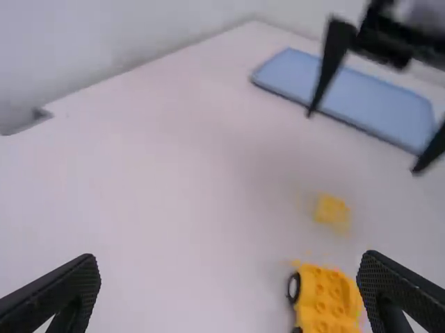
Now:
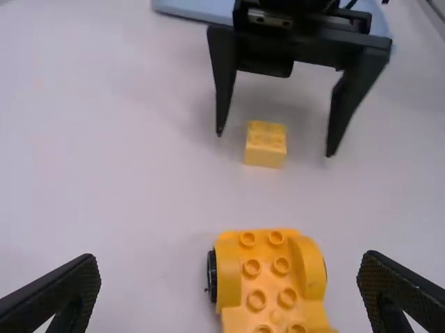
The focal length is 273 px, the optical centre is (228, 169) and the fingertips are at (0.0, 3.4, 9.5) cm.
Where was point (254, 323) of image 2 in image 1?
[318, 319]
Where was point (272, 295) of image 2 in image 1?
[329, 307]
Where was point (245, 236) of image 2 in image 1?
[316, 270]
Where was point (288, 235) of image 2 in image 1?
[342, 277]
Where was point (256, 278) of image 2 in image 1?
[321, 295]
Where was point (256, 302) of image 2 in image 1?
[320, 308]
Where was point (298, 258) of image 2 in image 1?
[346, 291]
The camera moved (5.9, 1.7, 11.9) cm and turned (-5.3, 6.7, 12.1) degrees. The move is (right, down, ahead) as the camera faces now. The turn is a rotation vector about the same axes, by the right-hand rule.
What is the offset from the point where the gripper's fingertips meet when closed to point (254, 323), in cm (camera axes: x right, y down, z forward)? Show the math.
In image 1: (318, 319)
Lens distortion: small
Without the rotation = (318, 319) rotated by (5.3, -6.7, -12.1) degrees = (305, 266)
Shift in y = 266 - 323 = -57 px
Pixels from centre = 266 - 169 = 97 px
Depth = (focal length * move down - pixels from centre * move ahead) / shift = (273 * 1.7 - 97 * 11.9) / (-57) = (464.1 - 1154.3) / (-57) = -690.2 / (-57) = 12.1 cm
Right of the camera = (x - centre x) * depth / focal length = (254 - 228) * 12.1 / 273 = 1.2 cm
Down from the camera = (y - centre y) * depth / focal length = (323 - 169) * 12.1 / 273 = 6.8 cm
Offset = (right, down, depth) - fingertips = (1.2, 6.8, 12.1) - (0.0, 3.4, 9.5) = (1.2, 3.4, 2.6) cm
Would closing now pinch that exact spot? no
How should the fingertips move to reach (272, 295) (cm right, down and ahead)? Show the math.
In image 1: (329, 307)
Lens distortion: too large to triangulate
Estimated depth ~ 13.4 cm
Right of the camera = (x - centre x) * depth / focal length = (272 - 228) * 13.4 / 273 = 2.2 cm
Down from the camera = (y - centre y) * depth / focal length = (295 - 169) * 13.4 / 273 = 6.2 cm
Offset = (right, down, depth) - fingertips = (2.2, 6.2, 13.4) - (0.0, 3.4, 9.5) = (2.2, 2.8, 3.9) cm
Would closing now pinch that exact spot? no
